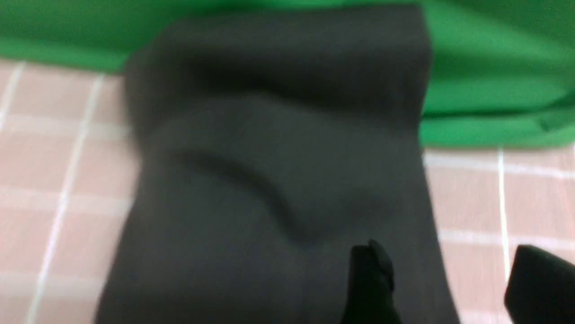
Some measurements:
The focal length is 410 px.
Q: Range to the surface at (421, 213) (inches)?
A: About 8.8 inches.
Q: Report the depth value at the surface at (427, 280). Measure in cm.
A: Looks like 21.3 centimetres.
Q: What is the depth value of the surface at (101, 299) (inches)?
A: Estimated at 7.9 inches.
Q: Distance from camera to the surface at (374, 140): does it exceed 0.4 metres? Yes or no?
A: No.
